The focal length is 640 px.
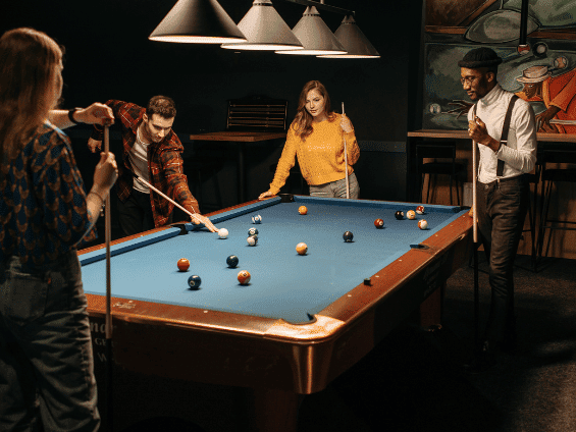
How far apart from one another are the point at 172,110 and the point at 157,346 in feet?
6.30

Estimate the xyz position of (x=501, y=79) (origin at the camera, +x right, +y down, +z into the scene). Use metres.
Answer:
(2.01, -1.28, 5.93)

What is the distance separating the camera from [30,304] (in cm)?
171

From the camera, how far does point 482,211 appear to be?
3462 mm

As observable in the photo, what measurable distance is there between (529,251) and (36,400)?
4.98 m

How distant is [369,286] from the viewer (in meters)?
2.14

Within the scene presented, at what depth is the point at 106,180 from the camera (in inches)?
70.5

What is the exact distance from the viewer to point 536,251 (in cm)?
583

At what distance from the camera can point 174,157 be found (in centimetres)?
368

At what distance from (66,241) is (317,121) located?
2.93m

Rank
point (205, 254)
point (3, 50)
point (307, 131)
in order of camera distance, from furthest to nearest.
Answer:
point (307, 131) → point (205, 254) → point (3, 50)

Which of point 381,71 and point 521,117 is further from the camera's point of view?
point 381,71

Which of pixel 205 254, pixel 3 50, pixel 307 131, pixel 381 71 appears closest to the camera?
pixel 3 50

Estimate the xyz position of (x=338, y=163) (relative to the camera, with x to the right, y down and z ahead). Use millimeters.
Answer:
(357, -366, 4461)

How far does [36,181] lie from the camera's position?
1674mm

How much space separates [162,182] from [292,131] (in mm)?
1079

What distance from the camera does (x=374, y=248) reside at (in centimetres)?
283

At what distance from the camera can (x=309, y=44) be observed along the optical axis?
3170mm

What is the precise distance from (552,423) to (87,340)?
78.9 inches

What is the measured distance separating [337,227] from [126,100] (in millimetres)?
5213

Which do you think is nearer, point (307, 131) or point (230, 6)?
point (307, 131)

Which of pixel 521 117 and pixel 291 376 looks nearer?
pixel 291 376

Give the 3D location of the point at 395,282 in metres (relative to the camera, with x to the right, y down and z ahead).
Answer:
(0.37, 0.23, 2.19)
